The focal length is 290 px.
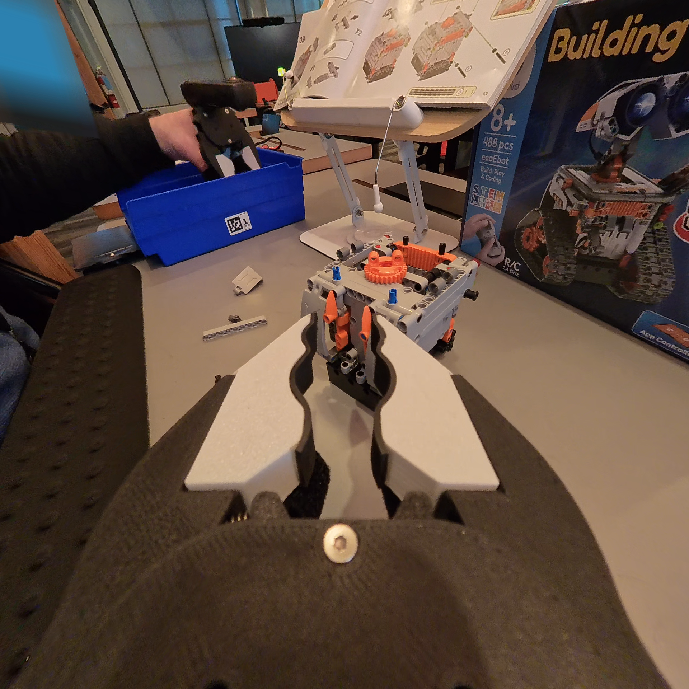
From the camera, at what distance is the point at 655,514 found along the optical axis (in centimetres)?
16.7

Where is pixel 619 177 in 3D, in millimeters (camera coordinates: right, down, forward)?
(217, -132, 228)

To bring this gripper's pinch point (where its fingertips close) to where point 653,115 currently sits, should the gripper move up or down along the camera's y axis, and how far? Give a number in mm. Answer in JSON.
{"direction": "up", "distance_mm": 144}

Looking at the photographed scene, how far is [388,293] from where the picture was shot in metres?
0.17

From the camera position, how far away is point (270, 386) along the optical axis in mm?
88

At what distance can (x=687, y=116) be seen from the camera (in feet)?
0.61

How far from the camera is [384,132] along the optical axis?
0.997 ft

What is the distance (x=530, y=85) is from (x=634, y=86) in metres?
0.08

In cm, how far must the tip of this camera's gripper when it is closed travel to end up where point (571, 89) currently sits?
27.8

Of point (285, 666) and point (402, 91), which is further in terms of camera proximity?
point (402, 91)

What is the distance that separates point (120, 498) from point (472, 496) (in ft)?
0.24

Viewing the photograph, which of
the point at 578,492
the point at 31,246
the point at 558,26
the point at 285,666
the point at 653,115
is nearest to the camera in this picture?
the point at 285,666

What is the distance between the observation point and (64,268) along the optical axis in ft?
2.27

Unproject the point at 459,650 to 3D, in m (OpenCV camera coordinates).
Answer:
(0.016, 0.041, 0.039)

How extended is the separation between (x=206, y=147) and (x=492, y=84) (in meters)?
0.40

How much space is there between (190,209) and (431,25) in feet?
1.21

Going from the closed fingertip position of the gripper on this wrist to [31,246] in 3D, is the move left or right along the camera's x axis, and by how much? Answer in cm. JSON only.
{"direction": "left", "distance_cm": 64.8}

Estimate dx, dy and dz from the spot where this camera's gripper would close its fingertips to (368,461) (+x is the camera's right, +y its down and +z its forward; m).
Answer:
(0.016, 0.098, 0.053)

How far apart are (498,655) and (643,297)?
32.2 cm

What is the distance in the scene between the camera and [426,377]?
0.09 m

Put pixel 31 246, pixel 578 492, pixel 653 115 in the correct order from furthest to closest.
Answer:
pixel 31 246 > pixel 653 115 > pixel 578 492

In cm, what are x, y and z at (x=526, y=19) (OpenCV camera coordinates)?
(14.0, -25.0, 22.2)

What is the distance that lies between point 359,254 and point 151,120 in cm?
44.8

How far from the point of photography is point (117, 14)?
4.67 meters

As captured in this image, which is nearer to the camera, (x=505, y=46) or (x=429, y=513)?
(x=429, y=513)

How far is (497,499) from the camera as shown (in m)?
0.06
